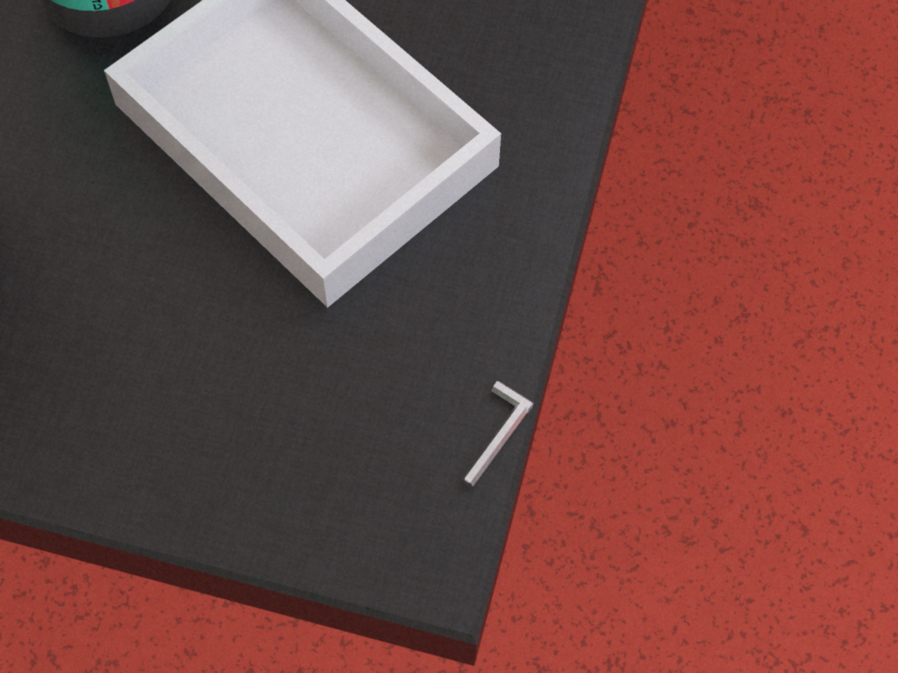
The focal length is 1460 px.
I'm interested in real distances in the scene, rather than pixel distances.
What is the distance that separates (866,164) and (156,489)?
1014mm

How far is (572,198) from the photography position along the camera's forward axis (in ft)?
1.619

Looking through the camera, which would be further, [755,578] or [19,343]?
[755,578]

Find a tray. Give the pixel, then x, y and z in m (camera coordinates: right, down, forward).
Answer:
[306, 130], at (-0.049, -0.071, 0.501)

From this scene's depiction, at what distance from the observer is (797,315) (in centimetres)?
125.5

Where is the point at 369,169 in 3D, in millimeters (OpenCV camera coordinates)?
(-27, -56, 494)

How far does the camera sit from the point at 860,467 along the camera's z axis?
1.194 meters

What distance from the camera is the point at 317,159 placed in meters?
0.496

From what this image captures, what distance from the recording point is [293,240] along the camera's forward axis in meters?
0.463

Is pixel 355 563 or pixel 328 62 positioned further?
pixel 328 62

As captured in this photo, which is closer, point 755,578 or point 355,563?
point 355,563

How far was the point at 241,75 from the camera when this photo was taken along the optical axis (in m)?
0.511

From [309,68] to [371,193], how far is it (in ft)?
0.183

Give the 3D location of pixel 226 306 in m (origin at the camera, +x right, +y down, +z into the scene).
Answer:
(-0.072, -0.010, 0.474)

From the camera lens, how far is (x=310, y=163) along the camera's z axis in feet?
1.624

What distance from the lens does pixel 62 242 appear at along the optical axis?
484 millimetres

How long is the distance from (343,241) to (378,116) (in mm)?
51

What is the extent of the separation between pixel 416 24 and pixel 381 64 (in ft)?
0.097
